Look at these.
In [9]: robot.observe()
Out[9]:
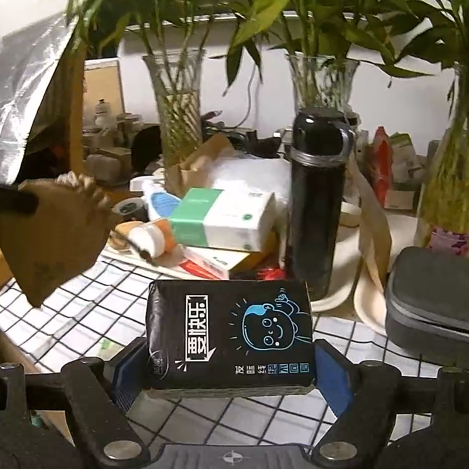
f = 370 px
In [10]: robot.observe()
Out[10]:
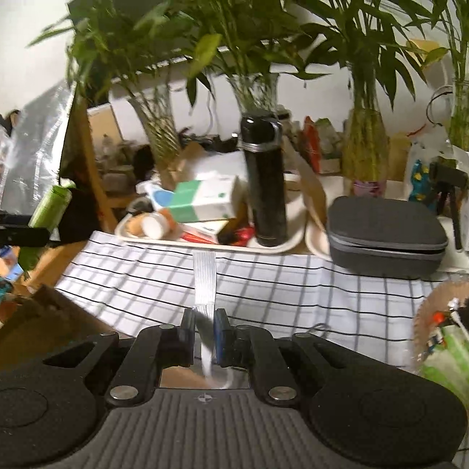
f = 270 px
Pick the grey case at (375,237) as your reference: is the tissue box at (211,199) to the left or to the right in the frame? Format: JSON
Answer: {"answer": "left"}
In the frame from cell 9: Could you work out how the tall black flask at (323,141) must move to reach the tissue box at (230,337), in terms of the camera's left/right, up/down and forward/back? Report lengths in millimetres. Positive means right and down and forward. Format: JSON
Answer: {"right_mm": -94, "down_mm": 148, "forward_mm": -236}
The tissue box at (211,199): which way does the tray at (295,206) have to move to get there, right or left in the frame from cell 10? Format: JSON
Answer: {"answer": "left"}
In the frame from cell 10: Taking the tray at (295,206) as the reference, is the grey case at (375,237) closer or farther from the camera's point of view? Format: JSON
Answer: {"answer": "closer"}
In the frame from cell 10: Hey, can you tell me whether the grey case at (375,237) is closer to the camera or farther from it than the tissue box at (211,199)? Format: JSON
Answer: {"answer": "closer"}
